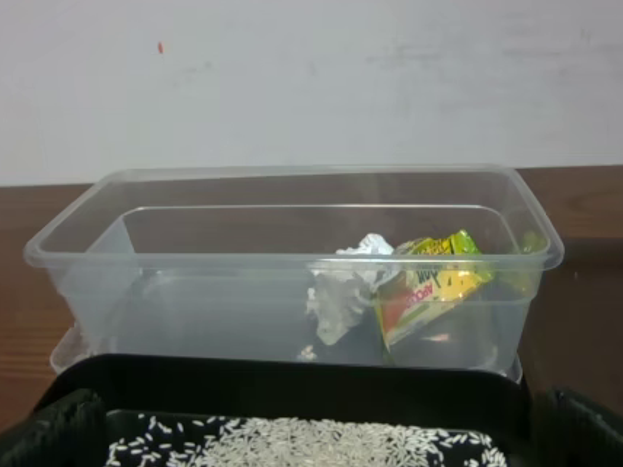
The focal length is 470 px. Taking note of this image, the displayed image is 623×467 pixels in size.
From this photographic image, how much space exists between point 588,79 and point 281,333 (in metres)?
0.485

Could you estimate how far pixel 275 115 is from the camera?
58.0 cm

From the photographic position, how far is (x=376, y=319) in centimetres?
28.0

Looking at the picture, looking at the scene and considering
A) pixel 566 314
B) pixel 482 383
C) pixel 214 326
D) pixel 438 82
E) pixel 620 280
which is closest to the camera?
pixel 482 383

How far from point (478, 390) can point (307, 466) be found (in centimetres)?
10.4

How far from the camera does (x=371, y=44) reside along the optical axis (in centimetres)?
53.5

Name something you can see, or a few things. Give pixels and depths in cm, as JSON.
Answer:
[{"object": "tub", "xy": [211, 274], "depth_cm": 27.6}]

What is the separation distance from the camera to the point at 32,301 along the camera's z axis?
41.4 cm

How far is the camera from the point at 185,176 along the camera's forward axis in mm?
388

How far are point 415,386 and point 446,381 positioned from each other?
0.017 m

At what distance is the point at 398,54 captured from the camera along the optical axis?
539 millimetres

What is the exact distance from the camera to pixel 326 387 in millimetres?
274

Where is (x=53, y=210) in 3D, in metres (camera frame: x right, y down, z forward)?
(-0.314, -0.028, 0.575)

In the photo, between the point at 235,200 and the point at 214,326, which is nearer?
the point at 214,326

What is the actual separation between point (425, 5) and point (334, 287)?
386mm

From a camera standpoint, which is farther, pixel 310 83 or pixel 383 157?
pixel 383 157

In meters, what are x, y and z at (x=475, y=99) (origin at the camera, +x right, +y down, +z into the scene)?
(0.194, -0.158, 0.560)

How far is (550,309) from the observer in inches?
14.23
